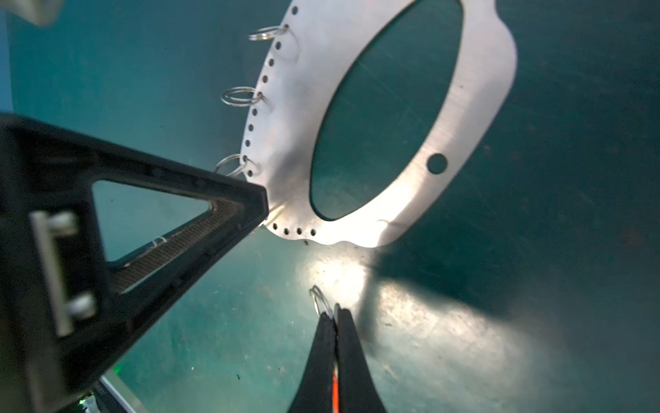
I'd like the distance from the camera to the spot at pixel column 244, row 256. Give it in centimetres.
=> Seen from the camera, the spot at pixel column 244, row 256 lies at a depth of 16.3 cm.
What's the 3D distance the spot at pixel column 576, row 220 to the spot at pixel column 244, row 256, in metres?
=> As the crow flies, the spot at pixel column 576, row 220 to the spot at pixel column 244, row 256 is 0.175 m.
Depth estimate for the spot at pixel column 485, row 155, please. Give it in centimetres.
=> The spot at pixel column 485, row 155 appears at a camera distance of 9.8 cm.
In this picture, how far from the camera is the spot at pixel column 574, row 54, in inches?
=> The distance from the camera to the spot at pixel column 574, row 54 is 3.3 in.
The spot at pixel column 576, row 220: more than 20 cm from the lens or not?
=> nope
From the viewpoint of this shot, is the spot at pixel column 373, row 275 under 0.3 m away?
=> yep
